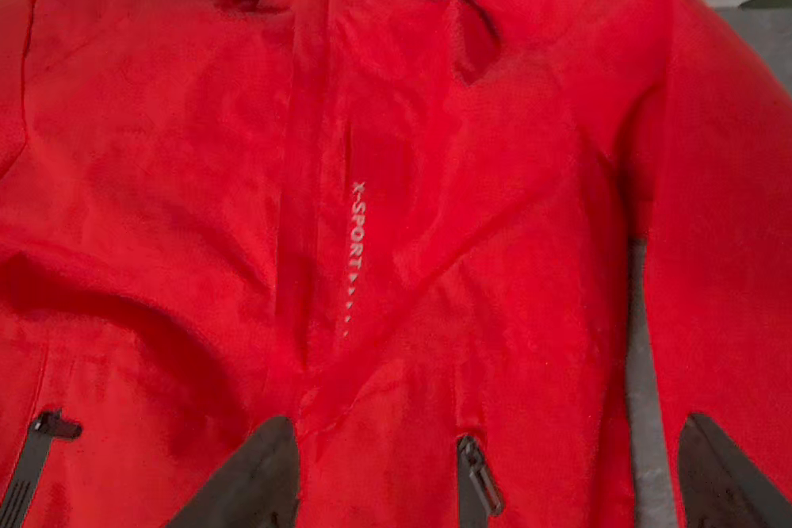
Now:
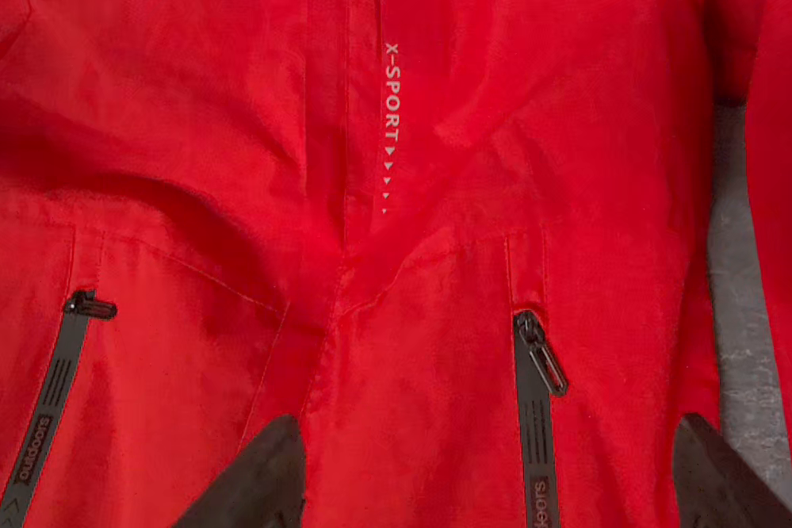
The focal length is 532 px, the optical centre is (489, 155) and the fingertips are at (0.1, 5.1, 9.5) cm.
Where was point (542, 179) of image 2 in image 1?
[484, 313]
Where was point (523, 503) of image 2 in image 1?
out of view
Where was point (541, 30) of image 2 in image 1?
[485, 182]
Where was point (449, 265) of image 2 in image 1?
[400, 393]
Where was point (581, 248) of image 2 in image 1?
[516, 376]
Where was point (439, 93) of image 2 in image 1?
[399, 227]
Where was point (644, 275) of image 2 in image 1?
[568, 402]
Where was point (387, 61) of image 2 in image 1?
[354, 197]
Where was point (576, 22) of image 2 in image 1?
[515, 177]
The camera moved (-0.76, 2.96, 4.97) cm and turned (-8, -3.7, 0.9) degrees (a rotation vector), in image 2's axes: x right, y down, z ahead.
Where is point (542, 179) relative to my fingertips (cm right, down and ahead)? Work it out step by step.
Same point in image 1: (484, 313)
Lens distortion: small, but non-square pixels can throw off triangulation
Depth by eye: about 24.4 cm
Right of the camera = (x - centre x) * depth / focal length = (542 - 489) * 24.4 / 532 = 2.4 cm
Down from the camera = (y - centre y) * depth / focal length = (179 - 155) * 24.4 / 532 = 1.1 cm
From the fingertips = (right, down, depth) - fingertips = (2.4, 1.1, 24.4) - (0.1, 5.1, 9.5) = (2.3, -4.0, 14.9) cm
Would the fingertips close on that exact spot? no
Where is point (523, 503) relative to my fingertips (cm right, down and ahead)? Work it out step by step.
Same point in image 1: out of view, so can't triangulate
Depth by eye: about 22.0 cm
Right of the camera: about 1.4 cm
Down from the camera: about 13.5 cm
From the fingertips = (right, down, depth) - fingertips = (1.4, 13.5, 22.0) - (0.1, 5.1, 9.5) = (1.3, 8.4, 12.5) cm
Would the fingertips close on that exact spot? no
